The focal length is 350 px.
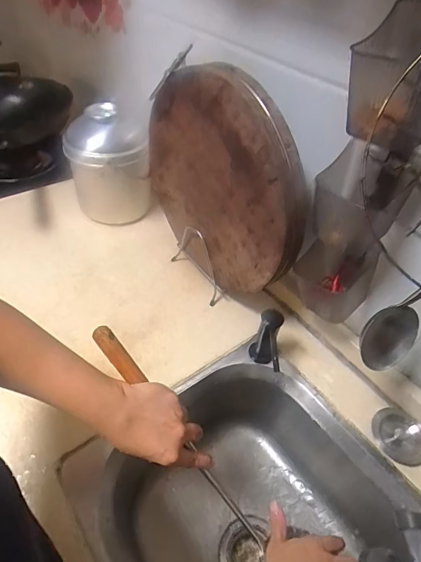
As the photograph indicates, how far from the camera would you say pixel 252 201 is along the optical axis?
510mm

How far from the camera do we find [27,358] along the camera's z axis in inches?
14.19

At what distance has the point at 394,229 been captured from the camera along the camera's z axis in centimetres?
47.9

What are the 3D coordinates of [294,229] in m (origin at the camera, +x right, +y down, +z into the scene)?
(0.116, -0.071, 0.489)

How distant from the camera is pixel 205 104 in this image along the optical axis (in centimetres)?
51.4

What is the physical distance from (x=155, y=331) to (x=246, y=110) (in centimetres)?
40.7

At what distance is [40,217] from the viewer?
0.915 meters

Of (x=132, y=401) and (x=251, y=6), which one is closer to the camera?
(x=132, y=401)

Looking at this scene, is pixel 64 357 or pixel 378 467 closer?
pixel 64 357

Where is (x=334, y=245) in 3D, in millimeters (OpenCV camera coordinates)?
(171, -49, 488)

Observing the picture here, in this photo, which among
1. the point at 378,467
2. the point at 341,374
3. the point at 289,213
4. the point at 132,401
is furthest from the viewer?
the point at 341,374

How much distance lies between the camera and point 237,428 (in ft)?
2.400

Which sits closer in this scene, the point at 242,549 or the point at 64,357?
the point at 64,357

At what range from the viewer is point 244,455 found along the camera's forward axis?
27.91 inches

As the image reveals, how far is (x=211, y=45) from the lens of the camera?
706mm

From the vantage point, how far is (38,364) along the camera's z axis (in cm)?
36.3

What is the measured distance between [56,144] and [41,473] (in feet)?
2.638

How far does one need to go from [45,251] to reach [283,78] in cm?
60.7

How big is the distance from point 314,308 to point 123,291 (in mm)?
379

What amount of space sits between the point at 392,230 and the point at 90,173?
61.6cm

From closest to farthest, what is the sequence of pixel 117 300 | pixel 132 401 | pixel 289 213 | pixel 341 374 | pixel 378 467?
pixel 132 401
pixel 289 213
pixel 378 467
pixel 341 374
pixel 117 300

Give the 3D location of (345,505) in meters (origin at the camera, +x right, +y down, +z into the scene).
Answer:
(0.242, 0.403, 0.635)

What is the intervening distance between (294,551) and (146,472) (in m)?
0.318
